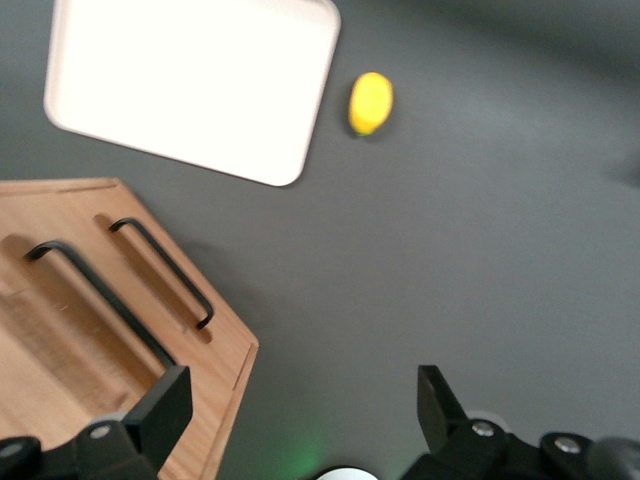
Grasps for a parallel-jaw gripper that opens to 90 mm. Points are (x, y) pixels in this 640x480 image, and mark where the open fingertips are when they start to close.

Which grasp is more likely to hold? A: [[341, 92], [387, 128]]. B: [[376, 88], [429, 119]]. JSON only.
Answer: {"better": "A", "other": "finger_hits_object"}

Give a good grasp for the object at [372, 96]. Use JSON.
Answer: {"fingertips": [[343, 106], [393, 106]]}

